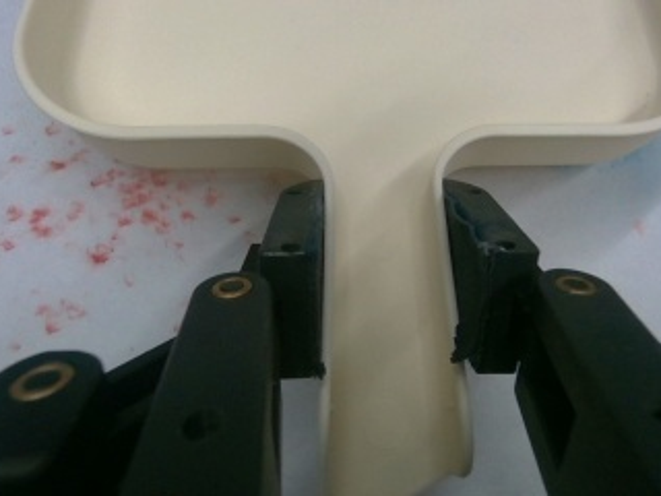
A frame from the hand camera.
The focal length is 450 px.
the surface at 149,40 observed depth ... 5.0 inches.
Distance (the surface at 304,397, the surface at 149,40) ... 4.2 inches.
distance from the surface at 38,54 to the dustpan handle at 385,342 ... 4.1 inches.
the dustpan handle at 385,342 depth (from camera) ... 3.9 inches.
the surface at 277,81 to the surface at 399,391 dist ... 3.4 inches.
